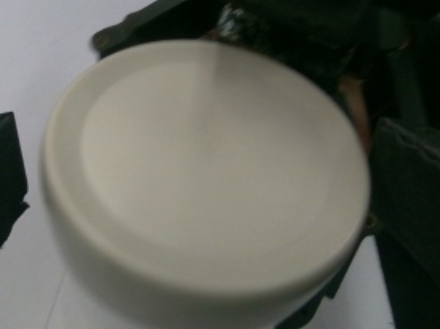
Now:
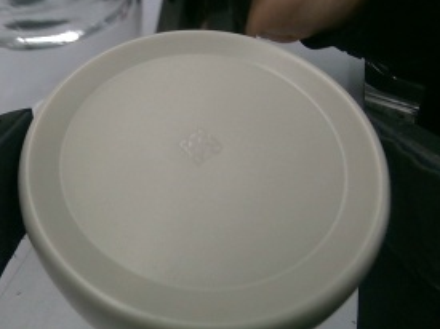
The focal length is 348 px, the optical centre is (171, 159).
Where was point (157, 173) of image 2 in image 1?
[281, 238]
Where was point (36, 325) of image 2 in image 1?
out of view
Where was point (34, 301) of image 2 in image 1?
out of view
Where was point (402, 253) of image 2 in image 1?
on the gripper
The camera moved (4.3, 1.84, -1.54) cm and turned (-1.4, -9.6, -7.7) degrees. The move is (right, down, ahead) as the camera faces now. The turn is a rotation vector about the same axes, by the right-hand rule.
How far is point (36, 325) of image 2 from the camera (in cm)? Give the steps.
Same point in image 1: out of view, so can't triangulate
Estimated depth ≈ 19.1 cm
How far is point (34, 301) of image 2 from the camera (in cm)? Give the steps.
Same point in image 1: out of view, so can't triangulate
Estimated depth ≈ 19.8 cm
